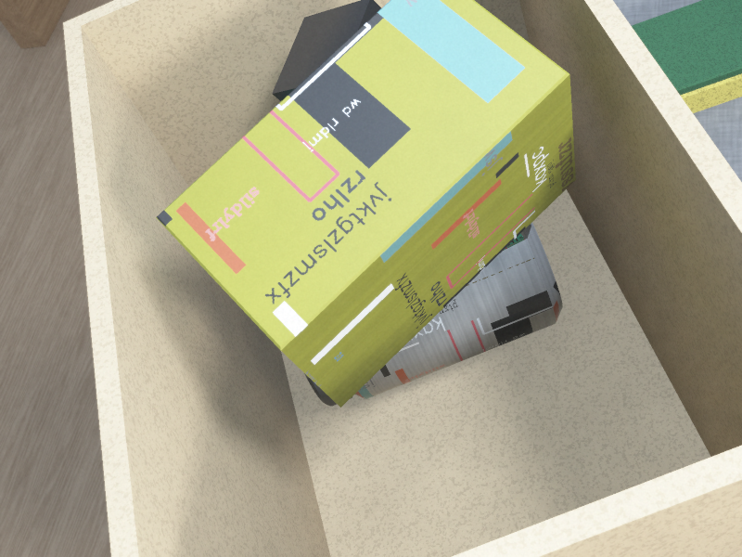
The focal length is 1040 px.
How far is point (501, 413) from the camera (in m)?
0.521
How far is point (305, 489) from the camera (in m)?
0.509
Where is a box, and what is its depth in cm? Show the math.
Position in the image: (382, 186)
Opposite edges: (247, 314), (527, 42)
Span in the image = √((527 - 247)² + (314 - 42)²) = 390 px
True span ≈ 12.4 cm
Distance = focal length × true span / span in the image = 1040 × 12.4 / 390 = 33.1 cm
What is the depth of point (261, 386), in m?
0.503
